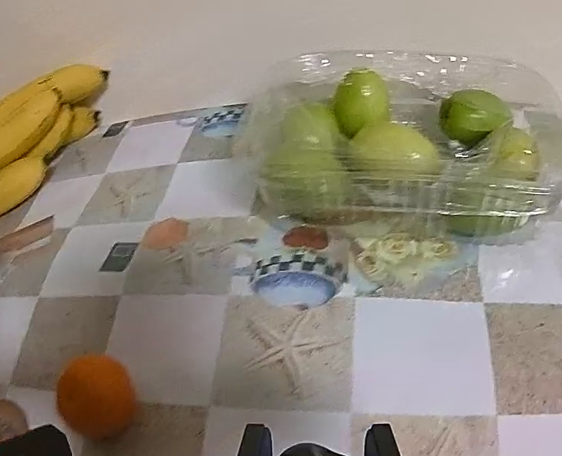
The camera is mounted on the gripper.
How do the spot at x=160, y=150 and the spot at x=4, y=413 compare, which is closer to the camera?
The spot at x=4, y=413.
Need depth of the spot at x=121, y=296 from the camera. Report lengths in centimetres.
25.7 cm.
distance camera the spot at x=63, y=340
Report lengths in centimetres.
24.4 cm.
